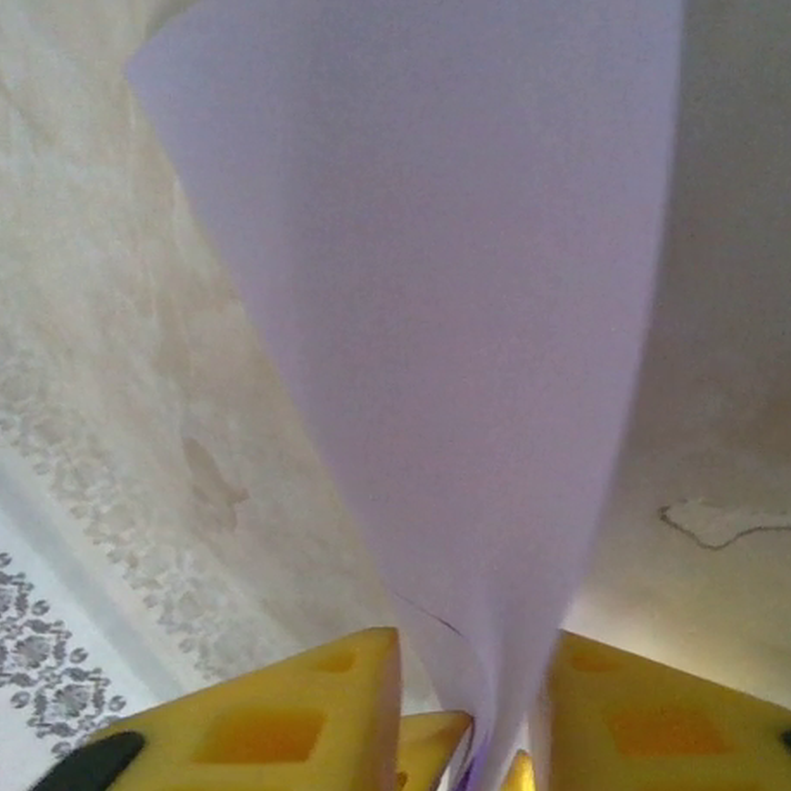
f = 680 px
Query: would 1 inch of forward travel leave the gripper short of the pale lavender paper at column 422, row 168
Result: No
